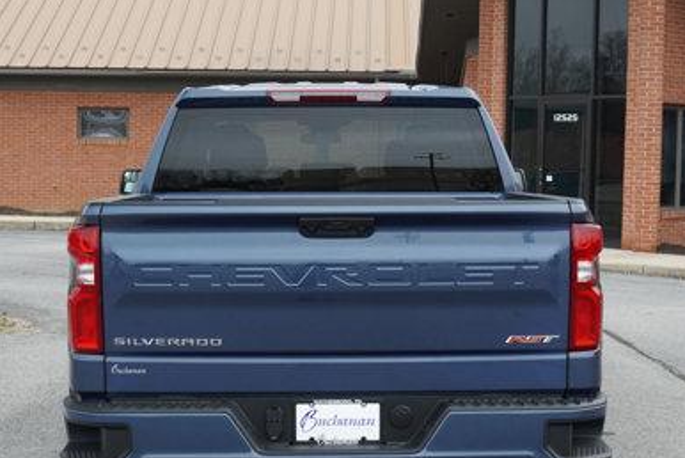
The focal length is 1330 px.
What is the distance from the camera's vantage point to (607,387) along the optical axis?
31.1 ft

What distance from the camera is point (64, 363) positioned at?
34.8ft

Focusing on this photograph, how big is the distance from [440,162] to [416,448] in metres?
1.74

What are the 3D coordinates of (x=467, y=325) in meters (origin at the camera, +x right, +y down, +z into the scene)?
(0.44, 0.34, 4.73)

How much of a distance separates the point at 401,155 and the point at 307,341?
1604 millimetres

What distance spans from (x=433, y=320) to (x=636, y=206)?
1860cm

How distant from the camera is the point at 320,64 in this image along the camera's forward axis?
108 feet

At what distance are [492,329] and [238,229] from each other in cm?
97

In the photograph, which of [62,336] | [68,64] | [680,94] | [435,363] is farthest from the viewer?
[68,64]

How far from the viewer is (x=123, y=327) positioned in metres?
4.70

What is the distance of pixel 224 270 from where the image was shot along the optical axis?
184 inches

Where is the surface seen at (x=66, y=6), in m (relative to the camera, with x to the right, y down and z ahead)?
(-7.29, -5.87, 35.51)

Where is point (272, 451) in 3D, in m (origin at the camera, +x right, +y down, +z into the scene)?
(-0.25, 0.80, 4.75)

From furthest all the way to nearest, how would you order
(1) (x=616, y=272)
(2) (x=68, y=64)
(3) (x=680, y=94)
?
1. (2) (x=68, y=64)
2. (3) (x=680, y=94)
3. (1) (x=616, y=272)

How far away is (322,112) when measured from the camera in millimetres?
6146

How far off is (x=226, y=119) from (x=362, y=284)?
164cm

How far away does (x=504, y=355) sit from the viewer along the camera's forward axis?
15.6ft

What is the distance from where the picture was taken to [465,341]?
4735 mm

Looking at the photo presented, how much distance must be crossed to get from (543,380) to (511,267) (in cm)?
43

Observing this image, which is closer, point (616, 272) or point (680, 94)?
point (616, 272)

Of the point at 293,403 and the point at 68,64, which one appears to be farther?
the point at 68,64

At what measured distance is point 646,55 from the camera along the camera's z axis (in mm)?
22447
